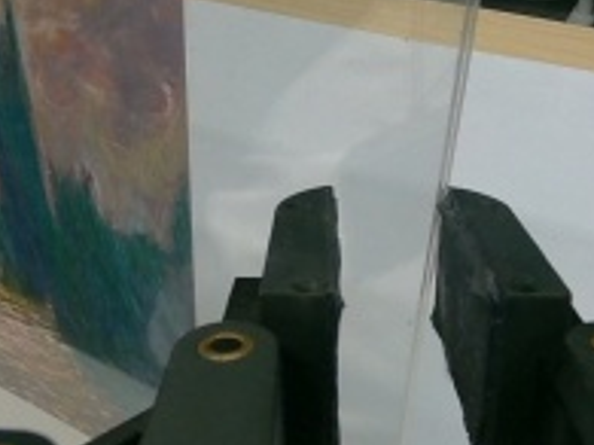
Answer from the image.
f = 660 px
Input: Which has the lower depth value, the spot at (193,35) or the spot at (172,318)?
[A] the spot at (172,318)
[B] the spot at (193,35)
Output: B
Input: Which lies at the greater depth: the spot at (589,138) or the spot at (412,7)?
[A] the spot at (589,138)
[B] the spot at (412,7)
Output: A
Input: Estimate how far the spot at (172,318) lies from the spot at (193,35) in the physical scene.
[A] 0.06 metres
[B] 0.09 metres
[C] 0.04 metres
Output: A
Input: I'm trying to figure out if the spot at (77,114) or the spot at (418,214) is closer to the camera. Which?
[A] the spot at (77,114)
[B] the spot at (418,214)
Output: B
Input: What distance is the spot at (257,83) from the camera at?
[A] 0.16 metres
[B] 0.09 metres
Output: B
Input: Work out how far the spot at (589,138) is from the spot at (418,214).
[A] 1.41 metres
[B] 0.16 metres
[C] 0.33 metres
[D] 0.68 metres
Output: C
